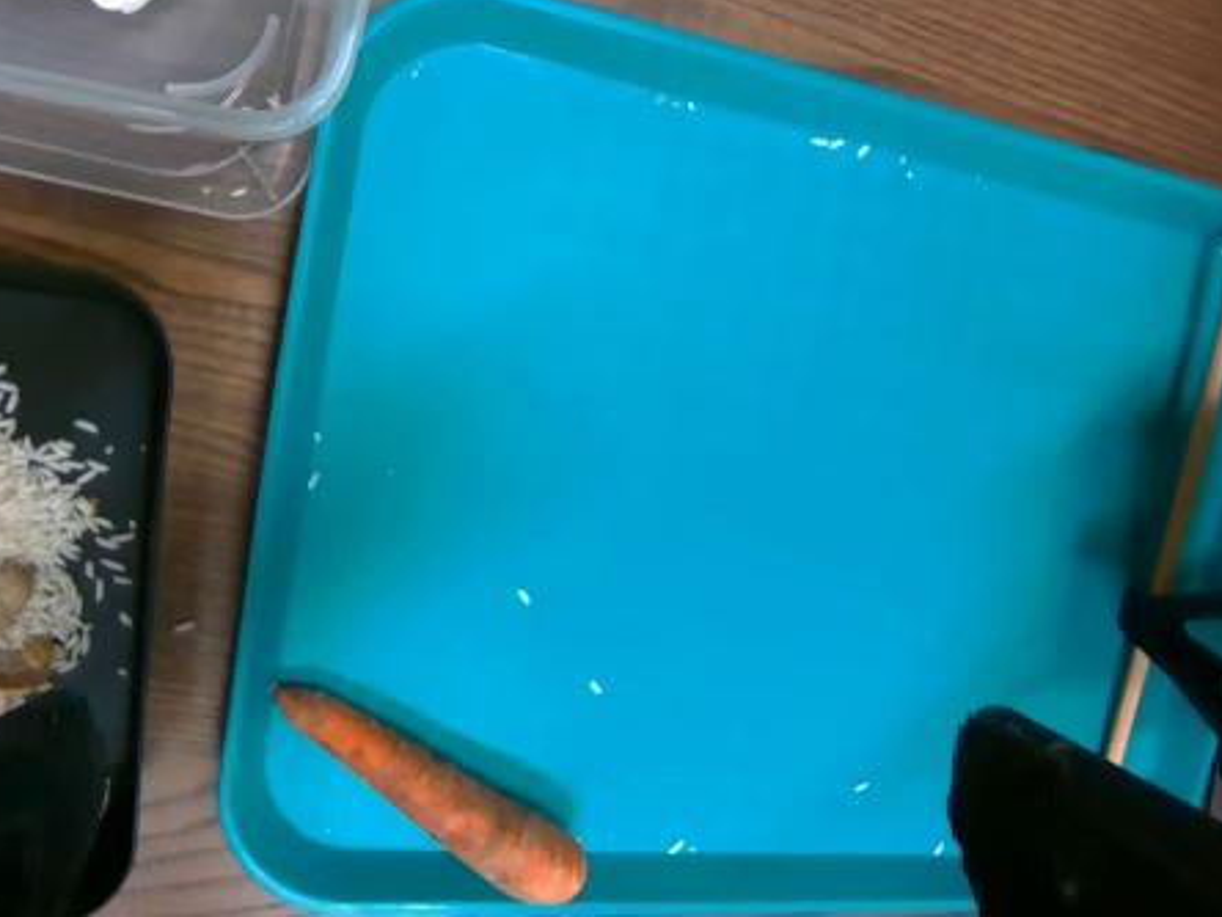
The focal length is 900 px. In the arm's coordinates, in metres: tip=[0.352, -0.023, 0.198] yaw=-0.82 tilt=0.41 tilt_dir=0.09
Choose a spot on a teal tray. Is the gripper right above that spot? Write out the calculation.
Teal tray: at (752, 329)
Spot straight below the gripper: (369, 443)
Gap right in the image ≈ 0.135 m
Gap up in the image ≈ 0.037 m
Image right, in the arm's axes = (cos(yaw), sin(yaw)) = (cos(-0.82), sin(-0.82)) = (0.682, -0.731)
Image up, in the arm's axes = (-sin(yaw), cos(yaw)) = (0.731, 0.682)
Move = gap right · image right + gap up · image up = 0.135 · (0.682, -0.731) + 0.037 · (0.731, 0.682) = (0.119, -0.073) m
New position = tip + move = (0.352, -0.023) + (0.119, -0.073) = (0.471, -0.096) m
Distance to move = √(0.119² + (-0.073)²) = 0.140 m
Lined up (within 0.02 m)? 0.140 ≥ 0.02, so no
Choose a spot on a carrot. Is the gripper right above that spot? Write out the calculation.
Carrot: at (513, 846)
Spot straight below the gripper: (369, 443)
Gap right in the image ≈ 0.044 m
Gap up in the image ≈ -0.134 m
Image right, in the arm's axes = (cos(yaw), sin(yaw)) = (cos(-0.82), sin(-0.82)) = (0.682, -0.731)
Image up, in the arm's axes = (-sin(yaw), cos(yaw)) = (0.731, 0.682)
Move = gap right · image right + gap up · image up = 0.044 · (0.682, -0.731) + (-0.134) · (0.731, 0.682) = (-0.068, -0.124) m
New position = tip + move = (0.352, -0.023) + (-0.068, -0.124) = (0.284, -0.147) m
Distance to move = √((-0.068)² + (-0.124)²) = 0.141 m
Lined up (within 0.02 m)? 0.141 ≥ 0.02, so no
